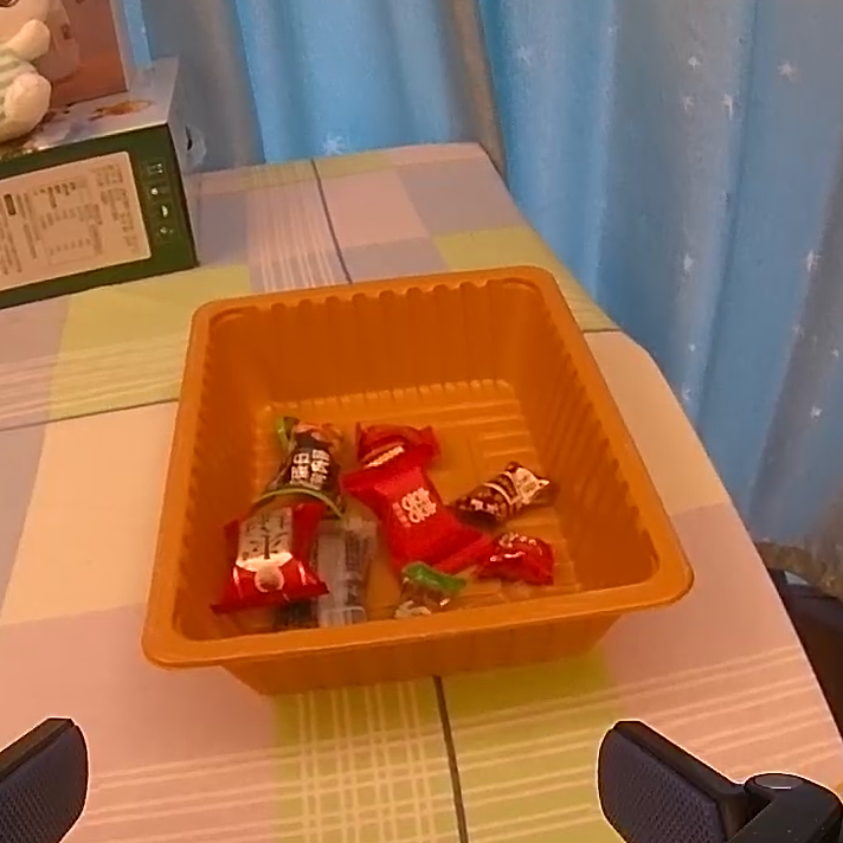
Query: Is the green box at column 79, row 205 less or more of a hazard to an arm working on the right side of the view than to one on the left?
Result: less
Query: Bucketing x into two bins where bin 0 is the left half, which does the green box at column 79, row 205 fall in, column 1 or column 0?
Result: column 0
